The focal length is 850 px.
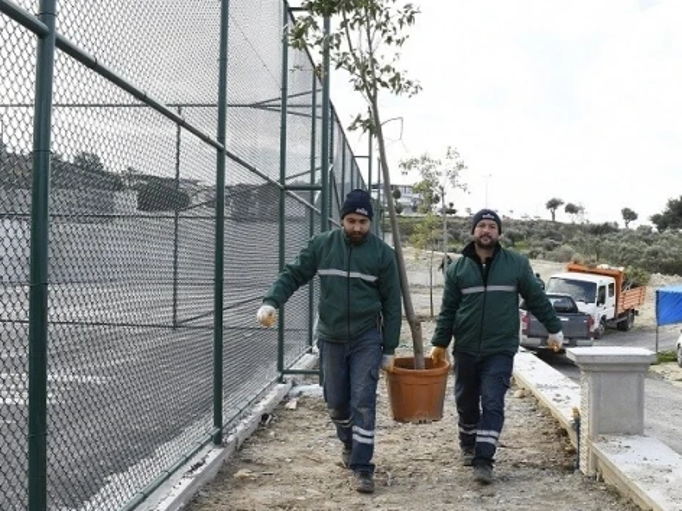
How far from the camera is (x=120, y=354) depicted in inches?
158

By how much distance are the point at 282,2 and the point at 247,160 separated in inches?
100

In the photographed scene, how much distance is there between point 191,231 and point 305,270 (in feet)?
2.63

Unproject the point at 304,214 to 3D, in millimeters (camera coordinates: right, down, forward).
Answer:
(-434, -488, 10085)

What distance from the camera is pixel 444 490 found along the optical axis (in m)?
5.22

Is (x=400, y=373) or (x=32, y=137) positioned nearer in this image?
(x=32, y=137)

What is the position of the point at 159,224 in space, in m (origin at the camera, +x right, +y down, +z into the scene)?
(-0.95, -0.16, 4.51)

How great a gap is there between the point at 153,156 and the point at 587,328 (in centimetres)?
1646

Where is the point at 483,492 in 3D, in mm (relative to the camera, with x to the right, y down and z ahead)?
(859, 1433, 5143)

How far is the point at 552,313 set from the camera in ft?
18.2

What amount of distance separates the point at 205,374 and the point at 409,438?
1.93m

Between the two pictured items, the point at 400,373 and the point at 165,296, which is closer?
the point at 165,296

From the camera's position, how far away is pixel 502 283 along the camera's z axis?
5.48 m

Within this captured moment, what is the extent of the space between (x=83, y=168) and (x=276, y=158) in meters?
5.02

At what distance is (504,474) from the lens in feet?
18.4

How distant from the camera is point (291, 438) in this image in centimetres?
661

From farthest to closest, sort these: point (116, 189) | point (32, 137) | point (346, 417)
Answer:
1. point (346, 417)
2. point (116, 189)
3. point (32, 137)

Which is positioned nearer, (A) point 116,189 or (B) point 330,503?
(A) point 116,189

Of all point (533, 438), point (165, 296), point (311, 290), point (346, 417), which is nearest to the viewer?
point (165, 296)

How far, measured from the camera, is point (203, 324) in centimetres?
540

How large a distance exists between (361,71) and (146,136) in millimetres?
3108

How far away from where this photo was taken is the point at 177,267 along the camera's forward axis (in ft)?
16.1

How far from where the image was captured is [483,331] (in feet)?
17.9
